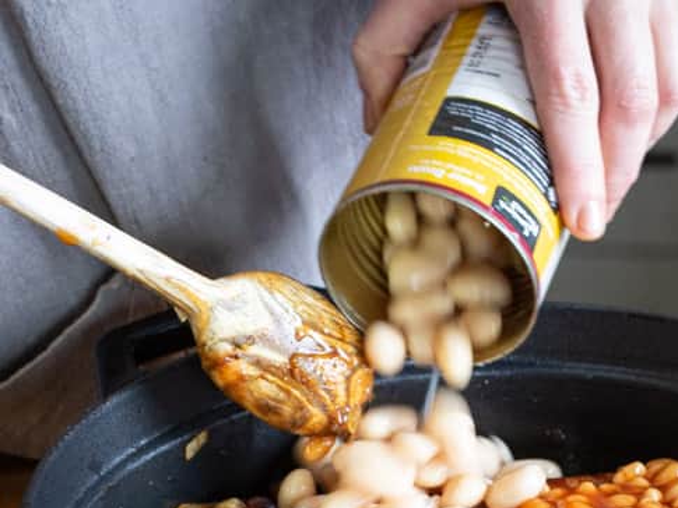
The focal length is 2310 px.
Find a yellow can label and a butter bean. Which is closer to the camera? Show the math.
Yellow can label: pixel (471, 133), depth ~ 66.8 cm
Butter bean: pixel (373, 469), depth ~ 73.8 cm
Depths: 66.8 < 73.8
Closer to the camera: yellow can label
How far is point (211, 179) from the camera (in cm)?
81.8
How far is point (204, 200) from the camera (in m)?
0.818
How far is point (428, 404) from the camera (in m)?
0.767
